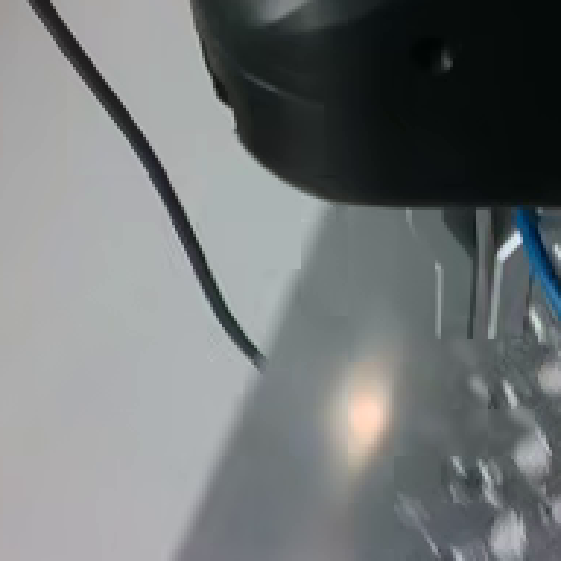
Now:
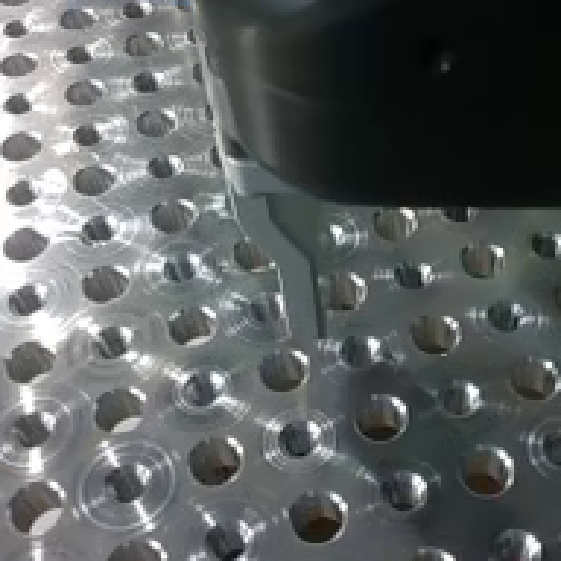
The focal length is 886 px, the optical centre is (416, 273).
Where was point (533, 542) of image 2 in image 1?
out of view
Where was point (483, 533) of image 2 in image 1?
out of view
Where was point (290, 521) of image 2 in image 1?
out of view
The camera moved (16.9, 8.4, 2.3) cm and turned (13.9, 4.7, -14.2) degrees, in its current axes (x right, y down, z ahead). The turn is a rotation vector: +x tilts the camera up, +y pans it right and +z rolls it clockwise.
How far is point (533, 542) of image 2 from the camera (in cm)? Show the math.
Same point in image 1: out of view, so can't triangulate
Depth by eye: about 14.0 cm
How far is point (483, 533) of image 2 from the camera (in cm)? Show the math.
Same point in image 1: out of view, so can't triangulate
Depth by eye: about 14.1 cm
